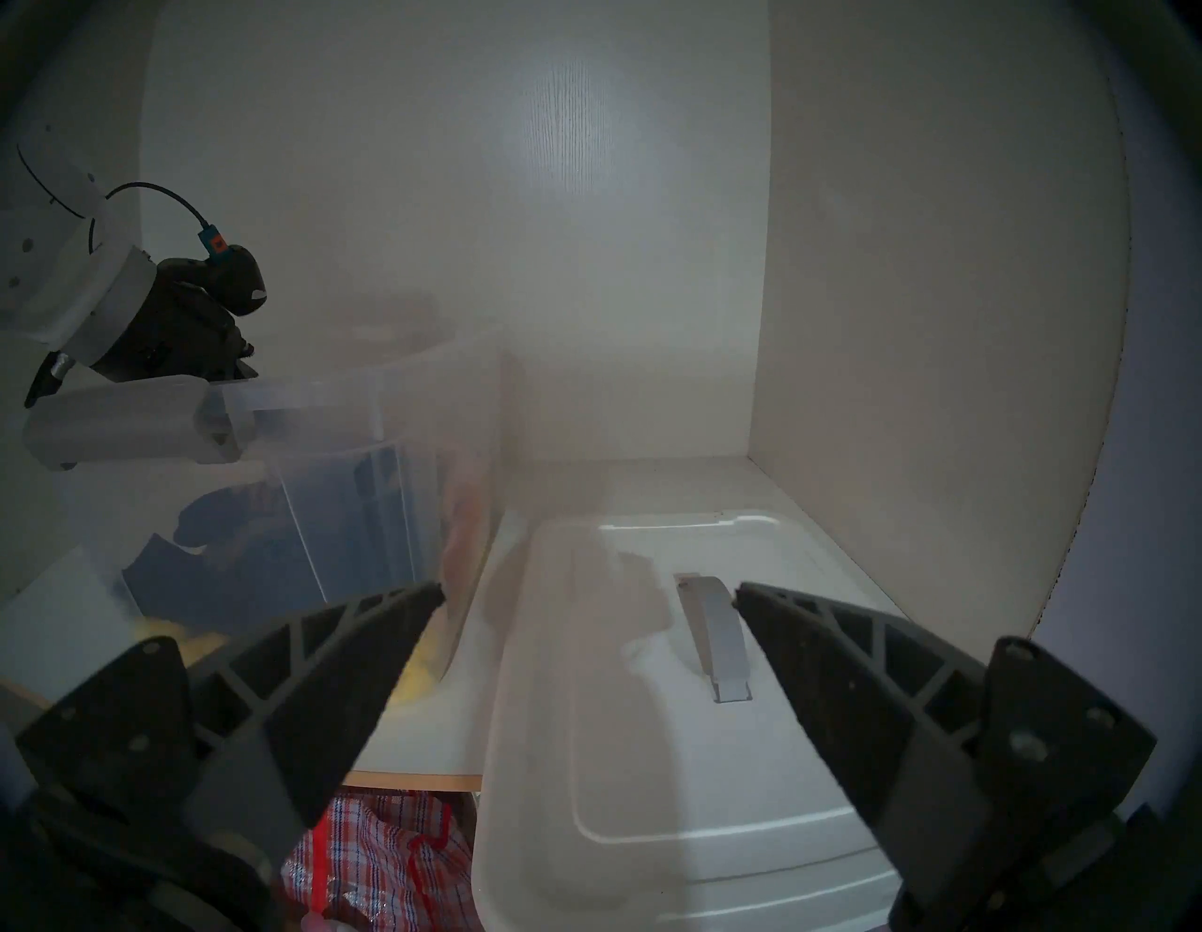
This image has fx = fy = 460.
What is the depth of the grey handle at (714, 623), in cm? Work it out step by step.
Physical size: about 9.7 cm
Opposite edges: (699, 576), (740, 701)
Size in pixels = sqrt((740 - 699)^2 + (701 - 576)^2) = 132 px
Depth = focal length * physical size / size in pixels = 460 * 9.7 / 132 = 33.8 cm
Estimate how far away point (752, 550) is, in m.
0.459
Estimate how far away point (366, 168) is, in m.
0.569
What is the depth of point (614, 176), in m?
0.591
